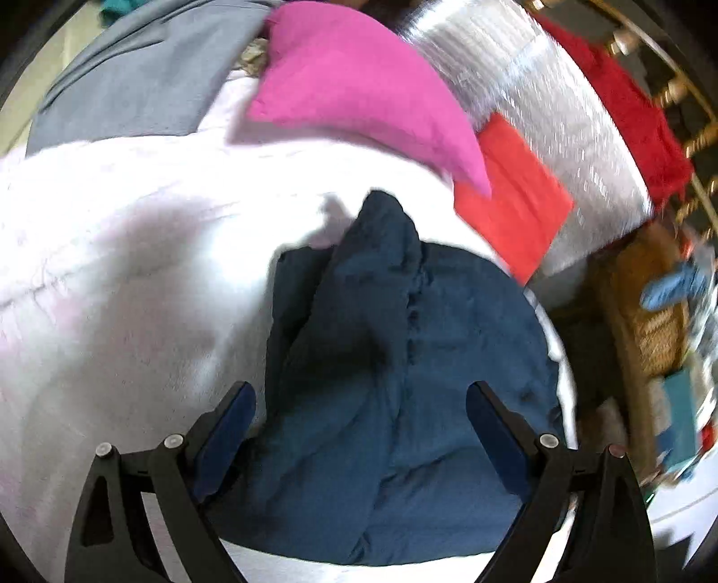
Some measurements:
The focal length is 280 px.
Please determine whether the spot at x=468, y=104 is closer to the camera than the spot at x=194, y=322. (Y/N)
N
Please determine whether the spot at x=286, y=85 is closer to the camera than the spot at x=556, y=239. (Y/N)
Y
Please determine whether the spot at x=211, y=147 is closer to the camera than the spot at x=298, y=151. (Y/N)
Y
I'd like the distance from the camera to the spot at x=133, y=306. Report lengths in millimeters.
140 millimetres
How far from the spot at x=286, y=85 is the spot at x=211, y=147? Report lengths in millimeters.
119 millimetres
